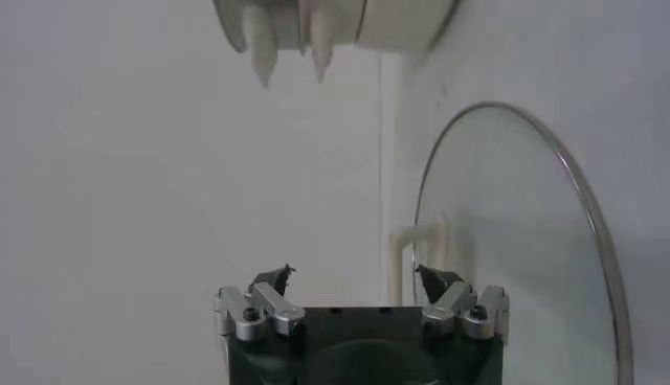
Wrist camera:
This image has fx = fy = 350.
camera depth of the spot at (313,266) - 65 cm
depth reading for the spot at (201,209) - 62 cm
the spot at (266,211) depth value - 64 cm
